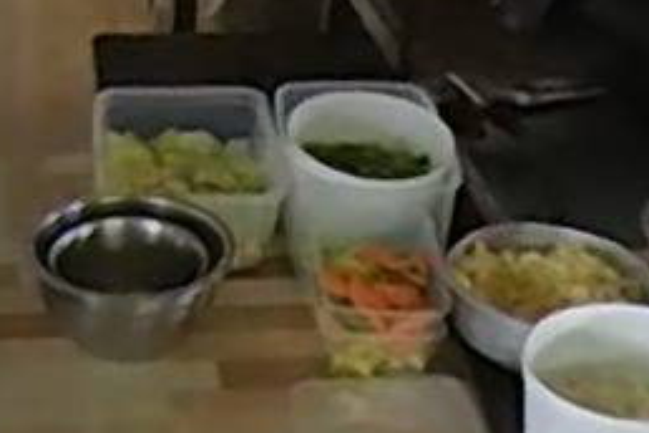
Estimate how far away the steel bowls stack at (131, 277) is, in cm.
145.1
